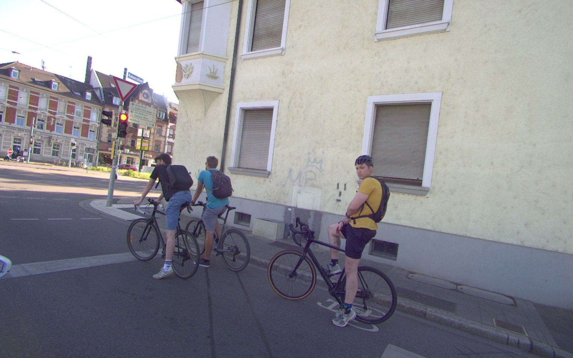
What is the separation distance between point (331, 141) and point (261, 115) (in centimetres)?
247

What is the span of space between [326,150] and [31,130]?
51.8 m

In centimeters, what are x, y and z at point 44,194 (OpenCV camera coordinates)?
(-928, 25, 1124)

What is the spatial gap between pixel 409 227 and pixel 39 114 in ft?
195

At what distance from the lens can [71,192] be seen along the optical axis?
41.8ft

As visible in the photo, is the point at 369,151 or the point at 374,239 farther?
the point at 369,151

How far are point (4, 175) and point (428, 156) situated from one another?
66.8ft

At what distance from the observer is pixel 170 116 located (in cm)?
6770

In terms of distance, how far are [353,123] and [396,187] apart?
178 cm

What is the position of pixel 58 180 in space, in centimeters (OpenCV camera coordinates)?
(-1392, -42, 1788)

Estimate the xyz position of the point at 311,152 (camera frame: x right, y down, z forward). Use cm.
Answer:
(61, -85, 752)

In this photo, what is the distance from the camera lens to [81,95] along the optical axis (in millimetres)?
52230

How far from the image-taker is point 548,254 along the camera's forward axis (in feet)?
16.5

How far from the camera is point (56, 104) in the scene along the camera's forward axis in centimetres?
4853

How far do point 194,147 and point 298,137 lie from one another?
13.1 feet

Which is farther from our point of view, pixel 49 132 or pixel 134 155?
pixel 134 155

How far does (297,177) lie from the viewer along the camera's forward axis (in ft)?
25.2

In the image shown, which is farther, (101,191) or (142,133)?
(142,133)

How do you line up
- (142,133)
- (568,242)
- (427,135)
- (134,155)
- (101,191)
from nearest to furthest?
(568,242)
(427,135)
(101,191)
(142,133)
(134,155)

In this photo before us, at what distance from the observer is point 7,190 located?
10817 mm

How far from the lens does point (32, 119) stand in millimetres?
42196

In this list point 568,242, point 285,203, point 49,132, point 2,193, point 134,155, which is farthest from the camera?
point 134,155

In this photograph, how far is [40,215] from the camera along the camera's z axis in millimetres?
7419
